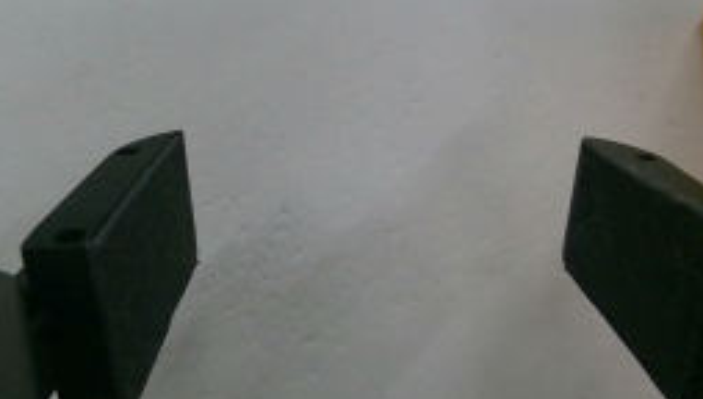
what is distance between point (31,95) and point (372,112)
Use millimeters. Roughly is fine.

79 mm

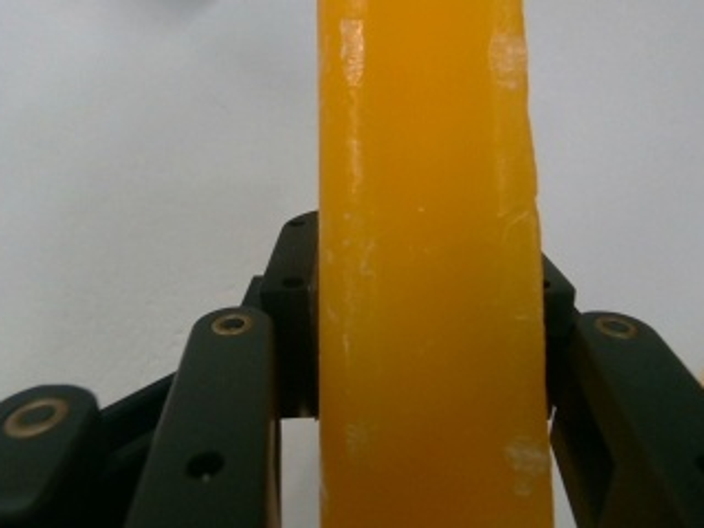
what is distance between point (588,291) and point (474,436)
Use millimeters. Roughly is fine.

140 mm

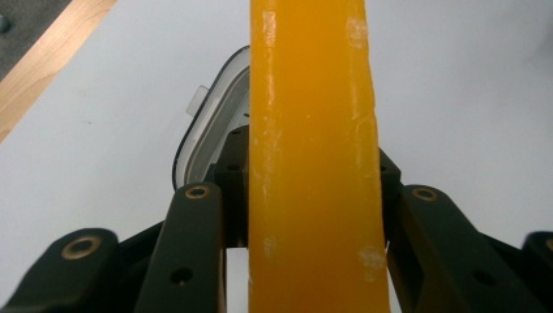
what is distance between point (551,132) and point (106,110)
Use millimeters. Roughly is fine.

373 mm

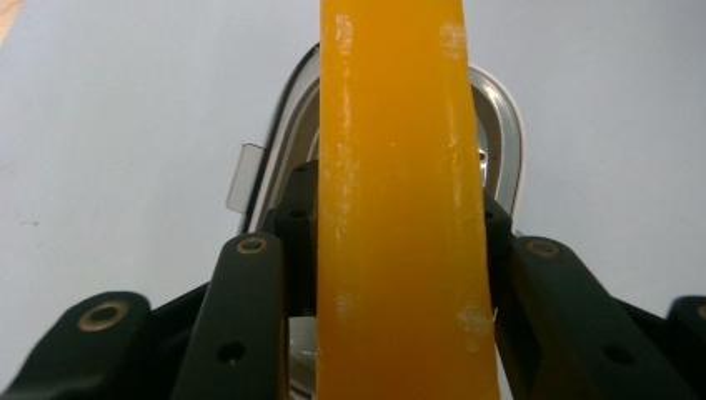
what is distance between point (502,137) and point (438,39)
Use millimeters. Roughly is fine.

106 mm

